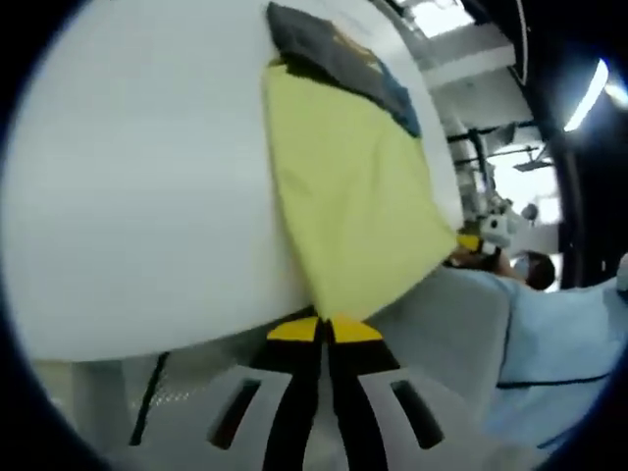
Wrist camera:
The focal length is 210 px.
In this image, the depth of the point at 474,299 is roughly 213 mm.
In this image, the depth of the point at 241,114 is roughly 134 mm.
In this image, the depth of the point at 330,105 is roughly 197 mm.
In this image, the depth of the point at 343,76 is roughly 219 mm.
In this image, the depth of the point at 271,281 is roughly 142 mm.
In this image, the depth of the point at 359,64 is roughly 254 mm.
